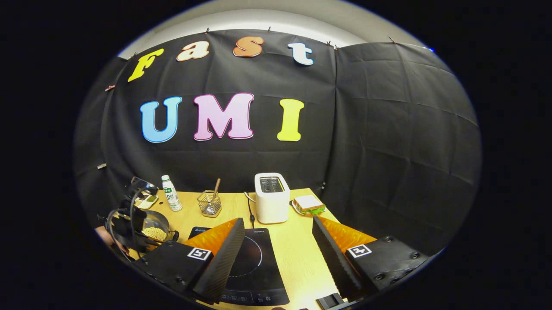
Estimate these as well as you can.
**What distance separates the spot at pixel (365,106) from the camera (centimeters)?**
75.6 cm

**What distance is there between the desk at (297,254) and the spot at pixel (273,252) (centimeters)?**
10.0 cm

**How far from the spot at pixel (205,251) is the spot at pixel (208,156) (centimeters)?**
83.4 cm

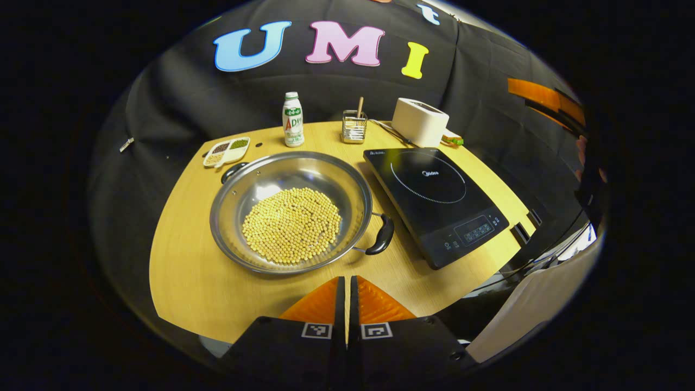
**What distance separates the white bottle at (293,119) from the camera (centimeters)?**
44.5 cm

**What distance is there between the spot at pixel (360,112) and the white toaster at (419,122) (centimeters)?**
21.0 cm

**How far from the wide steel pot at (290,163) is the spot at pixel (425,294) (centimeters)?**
38.6 cm

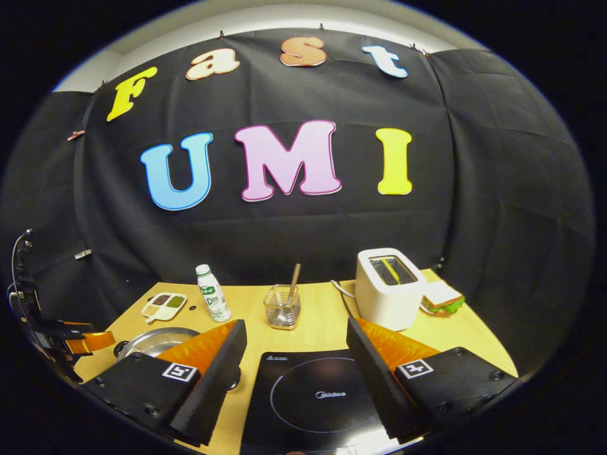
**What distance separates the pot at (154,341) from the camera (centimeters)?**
33.1 cm

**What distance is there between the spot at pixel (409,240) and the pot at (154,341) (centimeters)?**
106.9 cm

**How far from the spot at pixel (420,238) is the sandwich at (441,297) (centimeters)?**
48.7 cm

